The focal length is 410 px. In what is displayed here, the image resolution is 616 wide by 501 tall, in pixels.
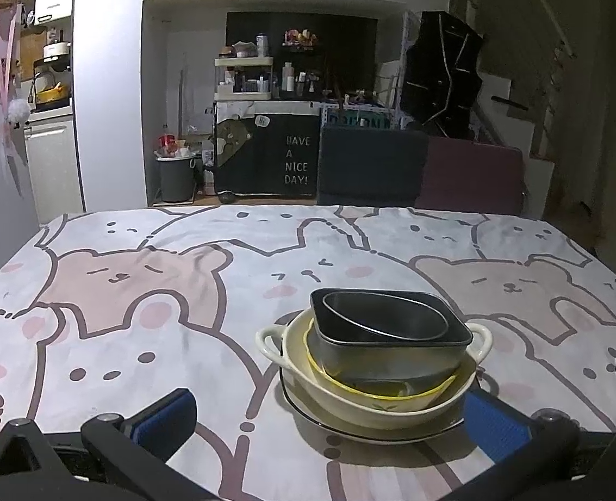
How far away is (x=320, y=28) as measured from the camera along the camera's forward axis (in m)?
2.309

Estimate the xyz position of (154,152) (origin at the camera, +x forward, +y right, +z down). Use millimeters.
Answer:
(2315, -937, -613)

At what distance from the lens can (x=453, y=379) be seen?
0.322 meters

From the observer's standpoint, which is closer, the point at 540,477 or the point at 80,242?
the point at 540,477

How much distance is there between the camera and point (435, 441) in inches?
12.91

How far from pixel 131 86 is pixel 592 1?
3196mm

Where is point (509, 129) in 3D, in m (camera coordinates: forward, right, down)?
(2.250, 1.241, -0.794)

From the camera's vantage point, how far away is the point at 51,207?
2259mm

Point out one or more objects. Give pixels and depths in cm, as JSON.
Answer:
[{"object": "cream bowl", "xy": [386, 402], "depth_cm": 30.2}]

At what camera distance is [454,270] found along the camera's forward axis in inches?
25.27

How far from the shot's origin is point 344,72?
2442 millimetres

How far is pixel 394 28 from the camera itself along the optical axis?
216.0 centimetres

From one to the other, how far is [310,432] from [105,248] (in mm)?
520

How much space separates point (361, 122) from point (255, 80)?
2.149 feet

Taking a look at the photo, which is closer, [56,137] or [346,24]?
[56,137]

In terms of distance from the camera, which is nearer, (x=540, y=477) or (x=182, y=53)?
(x=540, y=477)

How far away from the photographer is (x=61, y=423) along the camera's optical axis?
1.039 ft

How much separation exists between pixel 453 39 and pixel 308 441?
228.4 cm
